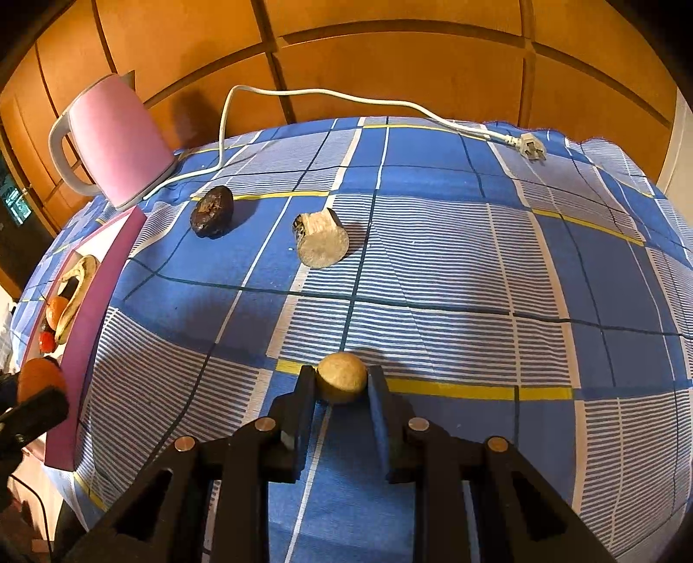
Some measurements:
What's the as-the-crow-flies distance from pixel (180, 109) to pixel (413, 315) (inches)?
roughly 22.0 inches
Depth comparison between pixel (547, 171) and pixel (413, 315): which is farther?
My answer is pixel (547, 171).
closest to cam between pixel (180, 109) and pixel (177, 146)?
Pixel (180, 109).
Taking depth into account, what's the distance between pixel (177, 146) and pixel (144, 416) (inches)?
Best guess: 21.8 inches.
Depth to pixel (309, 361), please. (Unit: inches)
It's about 5.2 inches away.
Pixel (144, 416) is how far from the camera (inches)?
Close to 4.6 inches.
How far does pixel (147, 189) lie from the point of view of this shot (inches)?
Roughly 12.2 inches.
